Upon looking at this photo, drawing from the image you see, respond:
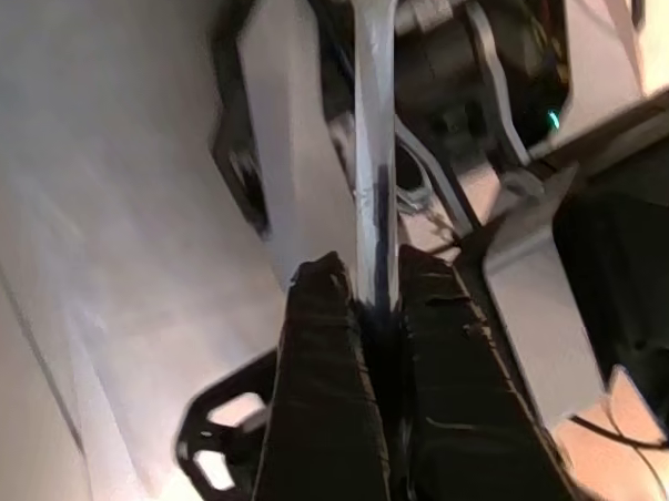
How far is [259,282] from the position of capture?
4.325 feet

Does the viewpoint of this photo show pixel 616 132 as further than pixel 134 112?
No

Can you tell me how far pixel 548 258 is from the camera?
47.4 centimetres

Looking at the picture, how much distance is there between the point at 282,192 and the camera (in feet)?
3.073

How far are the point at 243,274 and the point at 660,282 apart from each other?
3.005 feet

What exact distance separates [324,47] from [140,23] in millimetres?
311

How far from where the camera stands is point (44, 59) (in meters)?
0.987

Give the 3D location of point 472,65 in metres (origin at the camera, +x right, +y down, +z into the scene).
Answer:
(0.172, -0.231, 0.935)

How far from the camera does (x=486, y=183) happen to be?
959mm

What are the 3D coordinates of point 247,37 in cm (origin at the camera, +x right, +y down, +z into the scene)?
(-9.8, -23.6, 81.9)

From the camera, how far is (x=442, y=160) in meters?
0.947

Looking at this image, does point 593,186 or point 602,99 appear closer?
point 593,186

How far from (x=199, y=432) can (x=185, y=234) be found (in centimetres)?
77.1

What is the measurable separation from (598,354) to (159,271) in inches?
34.71

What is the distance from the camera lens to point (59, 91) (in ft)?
3.342

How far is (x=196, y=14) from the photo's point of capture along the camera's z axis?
102.5 cm

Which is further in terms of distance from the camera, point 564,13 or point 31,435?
point 564,13
